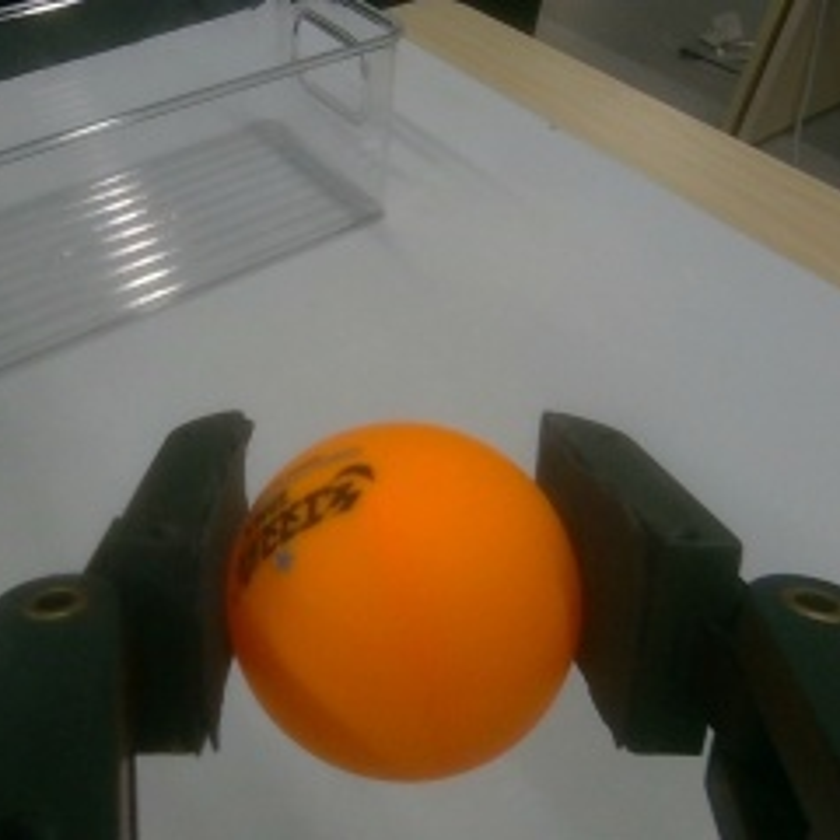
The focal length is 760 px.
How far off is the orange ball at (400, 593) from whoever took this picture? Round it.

Roughly 0.07 meters.

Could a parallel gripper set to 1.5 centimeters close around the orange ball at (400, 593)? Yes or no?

no

